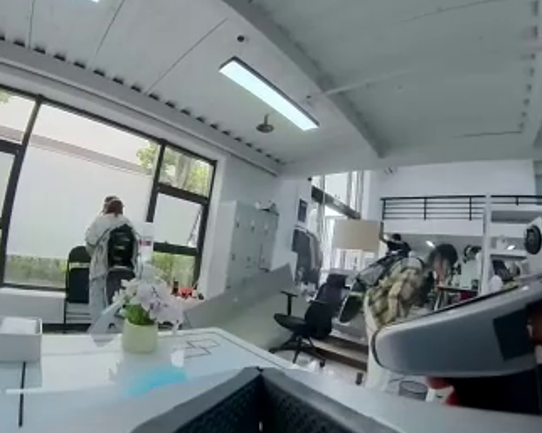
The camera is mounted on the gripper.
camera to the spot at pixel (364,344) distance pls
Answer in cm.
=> 284.5 centimetres
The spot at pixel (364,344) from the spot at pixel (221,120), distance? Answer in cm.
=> 350.3 centimetres
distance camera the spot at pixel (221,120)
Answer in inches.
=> 134.0 inches
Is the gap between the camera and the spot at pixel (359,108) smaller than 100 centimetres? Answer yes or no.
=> No
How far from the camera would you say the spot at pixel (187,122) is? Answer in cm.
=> 328.9 centimetres
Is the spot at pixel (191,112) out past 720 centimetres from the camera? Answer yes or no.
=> No
